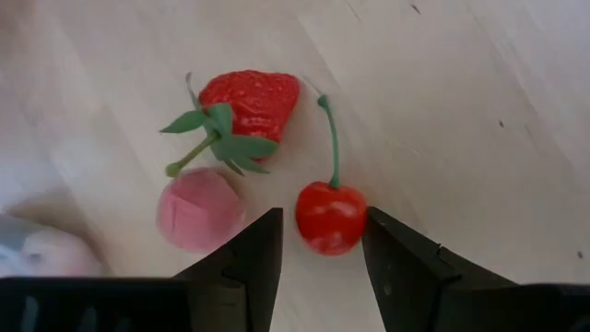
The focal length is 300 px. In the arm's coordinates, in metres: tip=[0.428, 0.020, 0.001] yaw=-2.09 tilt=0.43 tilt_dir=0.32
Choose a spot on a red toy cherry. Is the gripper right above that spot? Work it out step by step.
Red toy cherry: pixel (330, 207)
Going straight down, the gripper lands at: (325, 221)
Gap right in the image: about 0.004 m
Gap up in the image: about 0.007 m
Image right, in the arm's axes = (cos(yaw), sin(yaw)) = (cos(-2.09), sin(-2.09)) = (-0.496, -0.868)
Image up, in the arm's axes = (-sin(yaw), cos(yaw)) = (0.868, -0.496)
Move = gap right * image right + gap up * image up = 0.004 * (-0.496, -0.868) + 0.007 * (0.868, -0.496) = (0.004, -0.007) m
New position = tip + move = (0.428, 0.020) + (0.004, -0.007) = (0.432, 0.013) m
Length of the move = sqrt(0.004^2 + (-0.007)^2) = 0.008 m
Lined up (within 0.02 m)? 0.008 < 0.02, so yes
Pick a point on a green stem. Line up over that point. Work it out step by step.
Green stem: pixel (209, 141)
Going straight down, the gripper lands at: (325, 221)
Gap right in the image: about -0.032 m
Gap up in the image: about 0.029 m
Image right, in the arm's axes = (cos(yaw), sin(yaw)) = (cos(-2.09), sin(-2.09)) = (-0.496, -0.868)
Image up, in the arm's axes = (-sin(yaw), cos(yaw)) = (0.868, -0.496)
Move = gap right * image right + gap up * image up = -0.032 * (-0.496, -0.868) + 0.029 * (0.868, -0.496) = (0.041, 0.013) m
New position = tip + move = (0.428, 0.020) + (0.041, 0.013) = (0.469, 0.033) m
Length of the move = sqrt(0.041^2 + 0.013^2) = 0.043 m
Lined up before moving (within 0.02 m)? 0.043 >= 0.02, so no
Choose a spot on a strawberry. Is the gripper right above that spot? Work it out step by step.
Strawberry: pixel (244, 102)
Going straight down, the gripper lands at: (325, 221)
Gap right in the image: about -0.019 m
Gap up in the image: about 0.040 m
Image right, in the arm's axes = (cos(yaw), sin(yaw)) = (cos(-2.09), sin(-2.09)) = (-0.496, -0.868)
Image up, in the arm's axes = (-sin(yaw), cos(yaw)) = (0.868, -0.496)
Move = gap right * image right + gap up * image up = -0.019 * (-0.496, -0.868) + 0.040 * (0.868, -0.496) = (0.044, -0.003) m
New position = tip + move = (0.428, 0.020) + (0.044, -0.003) = (0.472, 0.017) m
Length of the move = sqrt(0.044^2 + (-0.003)^2) = 0.044 m
Lined up (within 0.02 m)? 0.044 >= 0.02, so no
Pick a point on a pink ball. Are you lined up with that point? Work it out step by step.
Pink ball: pixel (201, 210)
Going straight down, the gripper lands at: (325, 221)
Gap right in the image: about -0.038 m
Gap up in the image: about 0.006 m
Image right, in the arm's axes = (cos(yaw), sin(yaw)) = (cos(-2.09), sin(-2.09)) = (-0.496, -0.868)
Image up, in the arm's axes = (-sin(yaw), cos(yaw)) = (0.868, -0.496)
Move = gap right * image right + gap up * image up = -0.038 * (-0.496, -0.868) + 0.006 * (0.868, -0.496) = (0.024, 0.030) m
New position = tip + move = (0.428, 0.020) + (0.024, 0.030) = (0.452, 0.050) m
Length of the move = sqrt(0.024^2 + 0.030^2) = 0.038 m
Lined up (within 0.02 m)? 0.038 >= 0.02, so no
